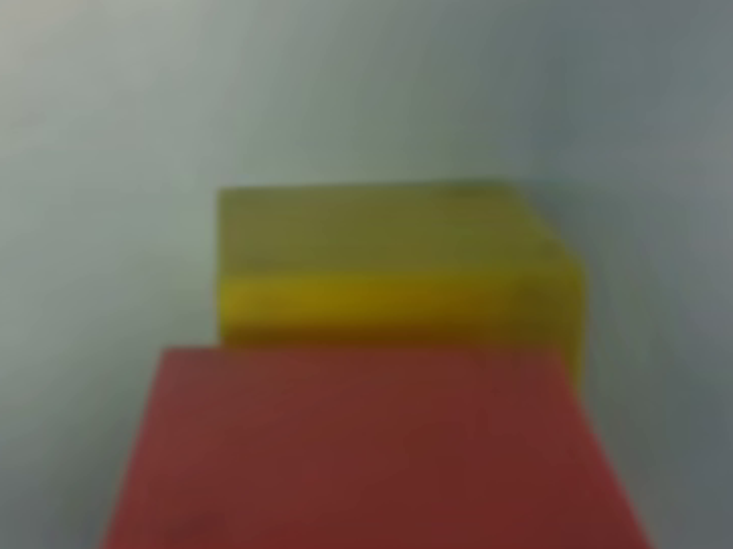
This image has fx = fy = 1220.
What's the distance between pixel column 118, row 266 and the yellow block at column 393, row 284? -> 4.9 centimeters.
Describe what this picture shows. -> A blurry close-up shows a flat red surface in front of a yellow block, against a plain grey background.
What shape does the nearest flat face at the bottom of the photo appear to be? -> A trapezoid
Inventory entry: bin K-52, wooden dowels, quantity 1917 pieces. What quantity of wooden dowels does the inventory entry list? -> 1917 pieces
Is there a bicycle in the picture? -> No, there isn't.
